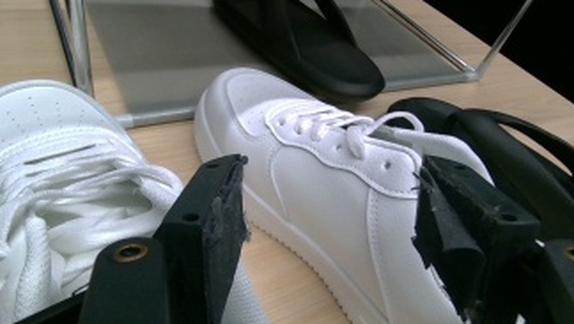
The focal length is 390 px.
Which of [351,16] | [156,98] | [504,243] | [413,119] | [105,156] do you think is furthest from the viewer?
[351,16]

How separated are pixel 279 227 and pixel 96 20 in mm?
305

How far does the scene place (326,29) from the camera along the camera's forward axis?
43.2 cm

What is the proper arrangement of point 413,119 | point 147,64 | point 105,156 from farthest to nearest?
point 147,64
point 413,119
point 105,156

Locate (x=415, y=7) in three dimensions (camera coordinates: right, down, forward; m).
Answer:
(0.226, -0.270, 0.668)

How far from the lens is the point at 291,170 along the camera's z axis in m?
0.218

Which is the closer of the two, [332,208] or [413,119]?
[332,208]

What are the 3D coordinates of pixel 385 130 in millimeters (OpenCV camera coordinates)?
(54, -17, 210)

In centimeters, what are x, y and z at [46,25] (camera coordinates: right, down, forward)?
(-22.9, -13.0, 37.4)

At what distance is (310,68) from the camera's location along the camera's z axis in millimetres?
363

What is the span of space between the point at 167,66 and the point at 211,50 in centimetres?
5.8

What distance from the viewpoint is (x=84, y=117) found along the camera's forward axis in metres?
0.218

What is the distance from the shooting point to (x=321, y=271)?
0.772 ft

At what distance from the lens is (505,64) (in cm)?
58.3

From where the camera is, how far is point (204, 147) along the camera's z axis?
10.92 inches

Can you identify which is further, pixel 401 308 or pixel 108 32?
pixel 108 32

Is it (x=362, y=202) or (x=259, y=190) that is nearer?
(x=362, y=202)

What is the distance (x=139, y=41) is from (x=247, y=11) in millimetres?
124

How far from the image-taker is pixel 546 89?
0.552 m

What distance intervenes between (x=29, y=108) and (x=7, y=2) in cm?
25.4

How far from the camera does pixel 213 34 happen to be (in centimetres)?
42.8

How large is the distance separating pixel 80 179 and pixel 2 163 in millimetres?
37

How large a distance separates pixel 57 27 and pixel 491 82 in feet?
1.719
